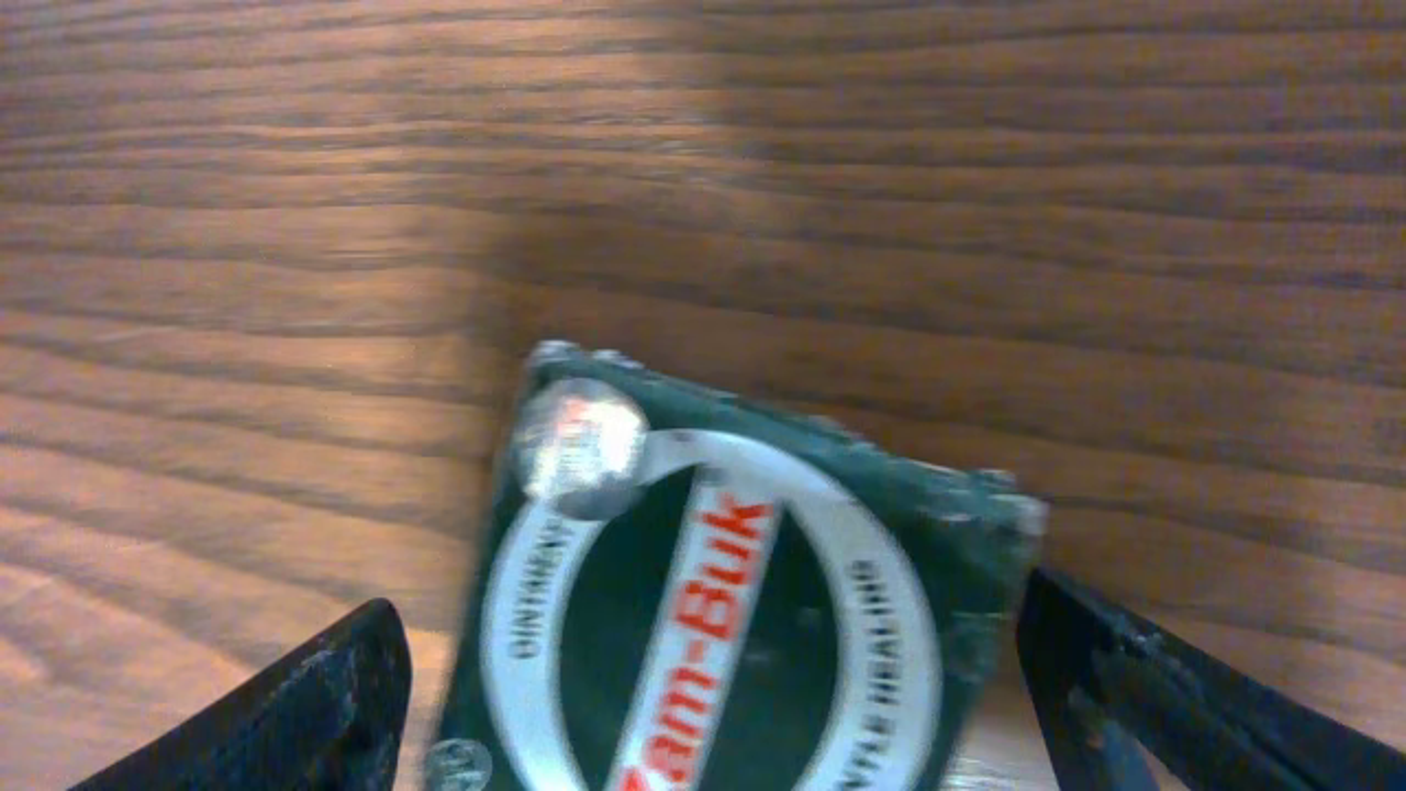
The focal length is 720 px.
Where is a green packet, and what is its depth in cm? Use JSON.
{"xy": [750, 581], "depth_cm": 8.3}
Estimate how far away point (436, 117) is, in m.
0.123
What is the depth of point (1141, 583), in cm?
9.5
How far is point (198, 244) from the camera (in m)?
0.135
